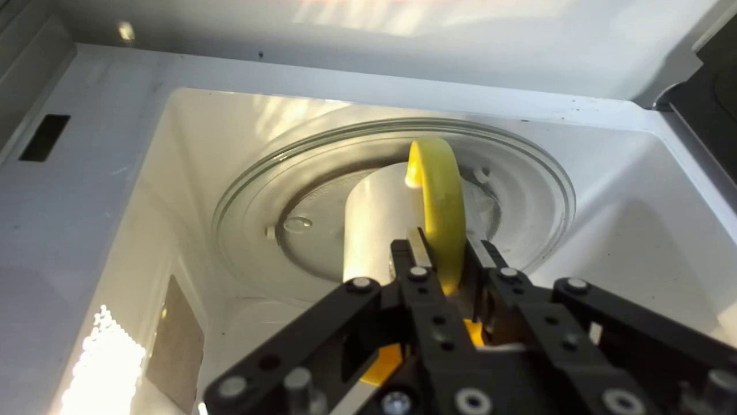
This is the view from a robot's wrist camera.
From where this photo was taken, how far away is the surface at (x=676, y=279)? I need it in cm.
=> About 23.4 centimetres.
Distance of the surface at (x=74, y=361) from the lens? I need it in cm.
=> About 12.3 centimetres.
What's the depth to the surface at (x=670, y=289)? I need it in cm.
=> About 23.9 centimetres.
